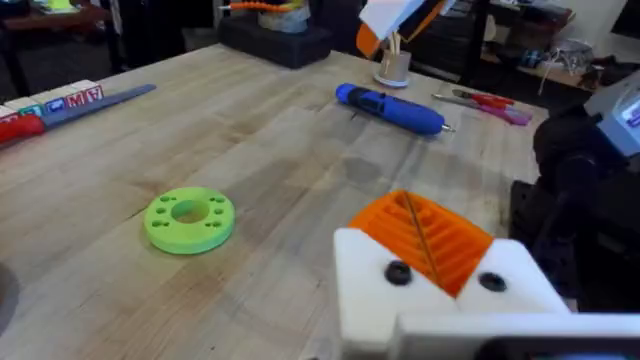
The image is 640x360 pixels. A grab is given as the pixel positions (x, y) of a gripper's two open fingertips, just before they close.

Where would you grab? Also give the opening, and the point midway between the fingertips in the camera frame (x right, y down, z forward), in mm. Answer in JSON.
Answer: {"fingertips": [[135, 249], [191, 221]], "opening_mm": 61, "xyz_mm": [-155, 52, 369]}

